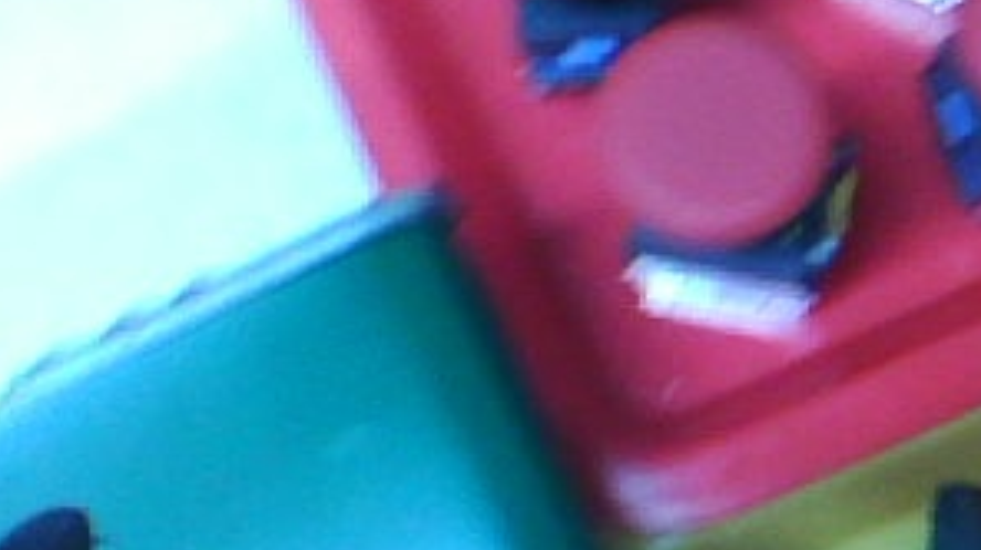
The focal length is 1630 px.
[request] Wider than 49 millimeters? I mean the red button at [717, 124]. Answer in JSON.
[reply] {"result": false}
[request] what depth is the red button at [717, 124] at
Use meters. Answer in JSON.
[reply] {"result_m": 0.255}
